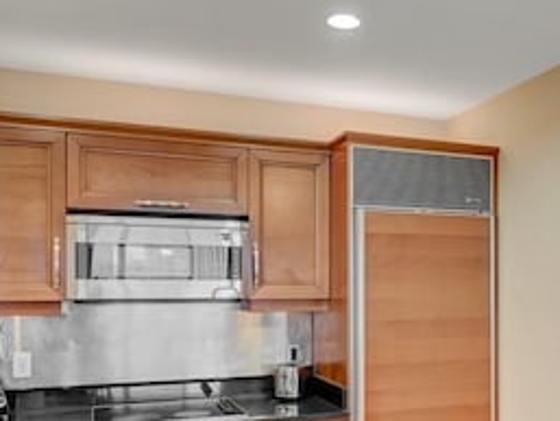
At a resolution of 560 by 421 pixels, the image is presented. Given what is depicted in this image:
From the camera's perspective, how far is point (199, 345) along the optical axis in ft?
12.7

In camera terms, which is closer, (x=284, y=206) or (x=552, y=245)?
(x=552, y=245)

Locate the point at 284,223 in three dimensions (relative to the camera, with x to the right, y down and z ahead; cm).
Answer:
(4, 7, 373)

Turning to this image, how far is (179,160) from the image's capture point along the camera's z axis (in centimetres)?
365

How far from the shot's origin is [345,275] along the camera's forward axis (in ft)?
11.4

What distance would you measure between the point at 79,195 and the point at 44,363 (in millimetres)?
858

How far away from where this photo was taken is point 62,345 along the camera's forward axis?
12.3 feet

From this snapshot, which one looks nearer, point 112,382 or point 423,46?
point 423,46

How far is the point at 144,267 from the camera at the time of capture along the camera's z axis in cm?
355

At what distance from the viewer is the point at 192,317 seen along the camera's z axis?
12.8ft

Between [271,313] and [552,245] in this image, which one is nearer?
[552,245]

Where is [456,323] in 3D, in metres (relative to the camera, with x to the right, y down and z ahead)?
(0.89, 0.57, 3.49)

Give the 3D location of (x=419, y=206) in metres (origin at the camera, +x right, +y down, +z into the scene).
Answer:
(0.70, -0.03, 3.56)

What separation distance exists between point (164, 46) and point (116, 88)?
0.67m

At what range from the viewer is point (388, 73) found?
3.45 m

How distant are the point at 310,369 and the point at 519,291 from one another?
49.9 inches

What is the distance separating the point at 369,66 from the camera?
3.38m

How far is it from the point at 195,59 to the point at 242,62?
0.68ft

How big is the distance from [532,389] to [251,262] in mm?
1523

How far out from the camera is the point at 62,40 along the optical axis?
3303mm

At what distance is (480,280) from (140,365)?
5.87ft
